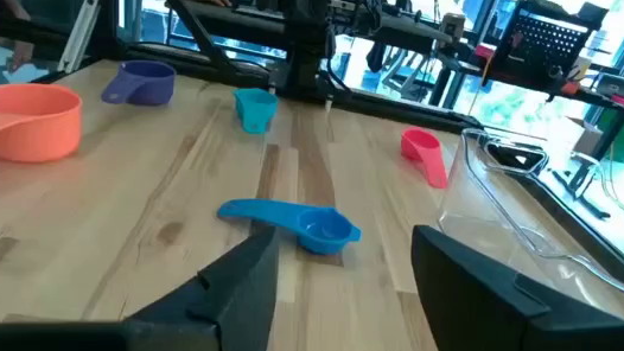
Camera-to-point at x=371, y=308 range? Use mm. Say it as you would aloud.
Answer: Three hundred six millimetres
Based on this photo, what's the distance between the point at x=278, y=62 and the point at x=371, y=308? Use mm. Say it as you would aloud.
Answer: Five hundred ninety-two millimetres
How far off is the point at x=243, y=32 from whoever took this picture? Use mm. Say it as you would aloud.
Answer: One thousand eighty-five millimetres
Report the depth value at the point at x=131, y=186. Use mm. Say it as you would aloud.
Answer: Three hundred seventy-three millimetres
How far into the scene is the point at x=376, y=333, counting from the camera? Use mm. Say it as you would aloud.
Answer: Two hundred eighty-four millimetres
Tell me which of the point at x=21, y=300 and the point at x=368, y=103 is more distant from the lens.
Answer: The point at x=368, y=103
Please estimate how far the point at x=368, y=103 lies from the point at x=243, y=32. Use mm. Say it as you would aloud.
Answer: Five hundred twenty millimetres
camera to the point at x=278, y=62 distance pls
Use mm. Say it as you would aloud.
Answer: Seven hundred eighty millimetres
